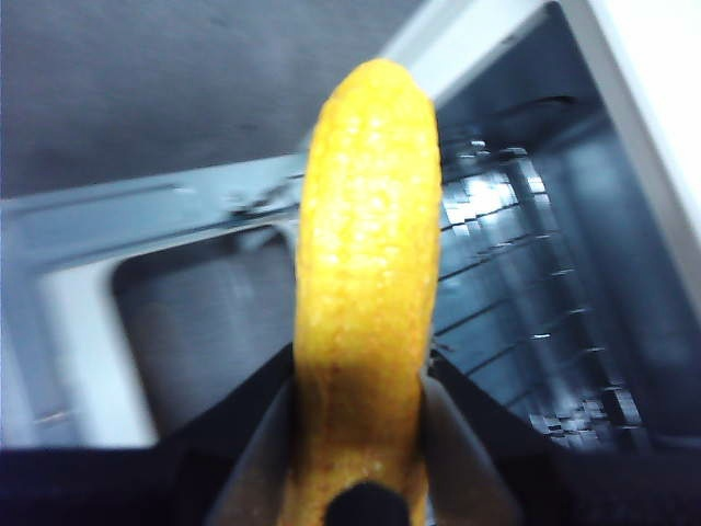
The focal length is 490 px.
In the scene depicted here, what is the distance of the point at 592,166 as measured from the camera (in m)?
0.337

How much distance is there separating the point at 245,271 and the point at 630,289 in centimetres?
25.8

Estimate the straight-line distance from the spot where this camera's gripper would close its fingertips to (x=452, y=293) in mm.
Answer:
197

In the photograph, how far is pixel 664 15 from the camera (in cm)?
13.3

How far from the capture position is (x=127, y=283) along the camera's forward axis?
237 mm

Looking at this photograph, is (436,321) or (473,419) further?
(436,321)

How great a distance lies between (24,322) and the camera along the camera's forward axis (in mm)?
211

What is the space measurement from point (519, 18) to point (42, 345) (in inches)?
8.85

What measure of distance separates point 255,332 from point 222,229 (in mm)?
59

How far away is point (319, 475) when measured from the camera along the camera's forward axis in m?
0.098

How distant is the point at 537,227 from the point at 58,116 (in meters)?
0.309

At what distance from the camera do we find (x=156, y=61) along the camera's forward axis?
0.277 metres

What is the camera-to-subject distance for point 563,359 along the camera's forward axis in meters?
0.347

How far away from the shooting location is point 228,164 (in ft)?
0.910

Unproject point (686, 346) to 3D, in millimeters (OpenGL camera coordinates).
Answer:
(214, -56, -324)

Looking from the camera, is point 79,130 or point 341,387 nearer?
point 341,387

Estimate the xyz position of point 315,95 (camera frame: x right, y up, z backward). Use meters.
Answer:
(-0.029, 0.110, -0.329)

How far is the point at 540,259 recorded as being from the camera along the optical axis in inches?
14.19

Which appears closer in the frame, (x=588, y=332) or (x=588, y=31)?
(x=588, y=31)

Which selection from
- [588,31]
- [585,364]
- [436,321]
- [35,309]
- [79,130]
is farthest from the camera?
[585,364]

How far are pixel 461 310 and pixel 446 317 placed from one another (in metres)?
0.014

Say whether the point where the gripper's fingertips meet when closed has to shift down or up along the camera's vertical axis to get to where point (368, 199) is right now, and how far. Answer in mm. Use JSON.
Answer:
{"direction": "up", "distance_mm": 38}

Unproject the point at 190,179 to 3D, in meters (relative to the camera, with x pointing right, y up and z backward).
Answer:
(-0.091, 0.044, -0.265)

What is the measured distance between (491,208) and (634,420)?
0.182 m

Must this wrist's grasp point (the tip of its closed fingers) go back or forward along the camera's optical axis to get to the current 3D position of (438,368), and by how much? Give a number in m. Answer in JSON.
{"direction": "back", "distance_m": 0.021}

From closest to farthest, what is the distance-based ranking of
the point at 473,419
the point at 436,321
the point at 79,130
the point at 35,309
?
the point at 473,419, the point at 35,309, the point at 79,130, the point at 436,321

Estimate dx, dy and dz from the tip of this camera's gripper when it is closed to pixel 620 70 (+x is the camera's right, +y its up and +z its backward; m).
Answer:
(0.072, 0.079, -0.003)
